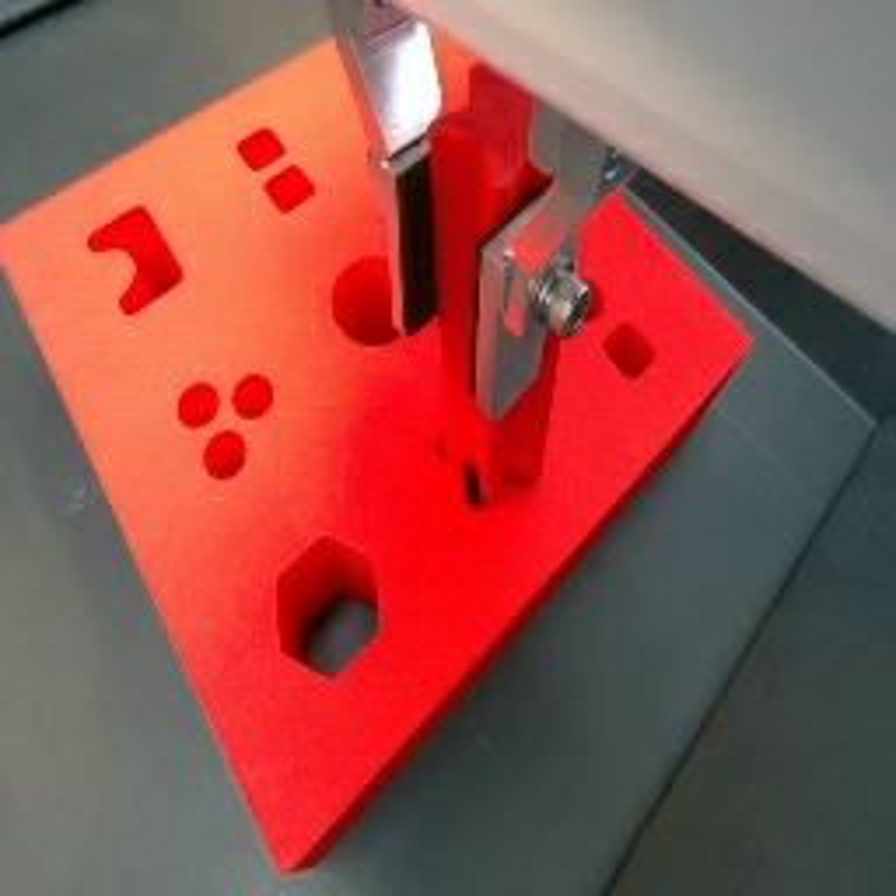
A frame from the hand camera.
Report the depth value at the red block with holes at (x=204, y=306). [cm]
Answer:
21.9 centimeters.
